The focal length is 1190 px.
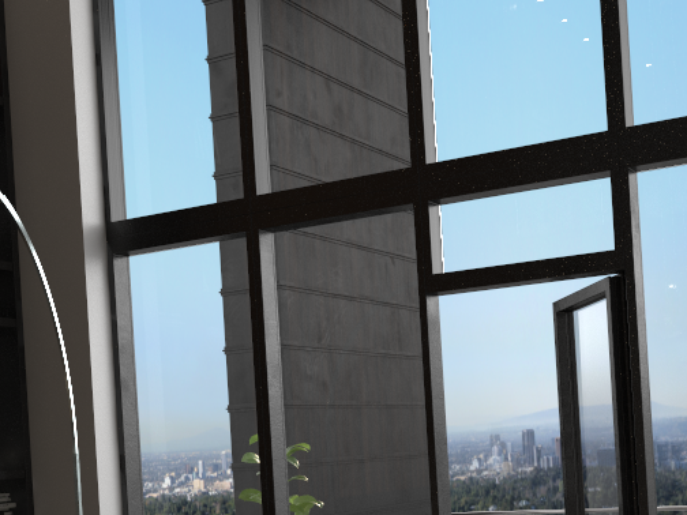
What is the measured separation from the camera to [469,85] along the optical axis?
5201mm

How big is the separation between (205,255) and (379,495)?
4.80 ft

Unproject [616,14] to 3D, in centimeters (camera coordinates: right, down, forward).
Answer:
(106, -93, 481)

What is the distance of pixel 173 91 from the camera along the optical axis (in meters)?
5.98

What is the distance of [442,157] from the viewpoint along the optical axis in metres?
5.22

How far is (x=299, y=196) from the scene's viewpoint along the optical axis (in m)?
5.44

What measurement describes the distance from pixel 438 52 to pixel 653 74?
950 millimetres

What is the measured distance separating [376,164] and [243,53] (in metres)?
0.84

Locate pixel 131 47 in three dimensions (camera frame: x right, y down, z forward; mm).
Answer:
(-1043, -1019, 6138)

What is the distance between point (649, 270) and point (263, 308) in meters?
1.75

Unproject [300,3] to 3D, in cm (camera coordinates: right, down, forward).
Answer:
(-19, -113, 567)

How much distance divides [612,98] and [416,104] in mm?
850

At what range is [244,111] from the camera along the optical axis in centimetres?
563

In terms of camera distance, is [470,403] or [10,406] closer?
[10,406]

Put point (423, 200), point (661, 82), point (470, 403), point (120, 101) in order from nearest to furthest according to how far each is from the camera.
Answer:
1. point (661, 82)
2. point (423, 200)
3. point (120, 101)
4. point (470, 403)

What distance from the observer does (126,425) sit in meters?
5.82

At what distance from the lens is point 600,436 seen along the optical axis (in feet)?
16.5

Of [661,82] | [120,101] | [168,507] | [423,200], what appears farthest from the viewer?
[120,101]

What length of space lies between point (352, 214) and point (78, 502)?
1.71m

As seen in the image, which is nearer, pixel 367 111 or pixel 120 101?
pixel 367 111

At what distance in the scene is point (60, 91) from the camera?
598 cm

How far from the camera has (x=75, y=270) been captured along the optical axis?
5828 millimetres

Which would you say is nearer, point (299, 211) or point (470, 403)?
point (299, 211)
